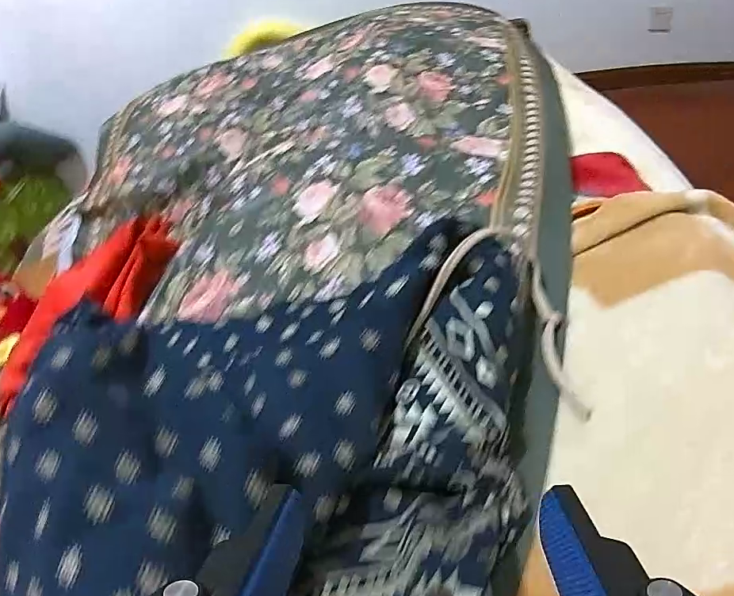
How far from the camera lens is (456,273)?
0.939 ft

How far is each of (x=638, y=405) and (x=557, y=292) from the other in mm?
98

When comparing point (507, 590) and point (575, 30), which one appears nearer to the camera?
point (507, 590)

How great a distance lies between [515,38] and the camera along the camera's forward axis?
0.653 m

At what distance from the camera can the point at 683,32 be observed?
1.227 m

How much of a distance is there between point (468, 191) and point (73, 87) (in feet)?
5.527

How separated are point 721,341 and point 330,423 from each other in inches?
8.56

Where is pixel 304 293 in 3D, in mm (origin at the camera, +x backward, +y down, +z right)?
(-372, -4, -47)

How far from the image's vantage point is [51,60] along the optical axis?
1.325m

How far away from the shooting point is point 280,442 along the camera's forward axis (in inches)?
9.26

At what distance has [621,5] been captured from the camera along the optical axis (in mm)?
1212

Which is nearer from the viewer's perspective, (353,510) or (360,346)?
(353,510)

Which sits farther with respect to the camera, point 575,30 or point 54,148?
point 54,148

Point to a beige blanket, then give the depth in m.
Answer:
[710, 343], 0.219 m

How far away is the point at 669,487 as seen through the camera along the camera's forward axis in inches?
7.15

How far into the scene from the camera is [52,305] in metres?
0.552

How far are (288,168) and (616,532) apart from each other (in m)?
0.420

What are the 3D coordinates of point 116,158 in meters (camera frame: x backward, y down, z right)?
(-0.702, -0.239, -0.406)

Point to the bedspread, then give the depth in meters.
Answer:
(313, 153), 0.476 meters
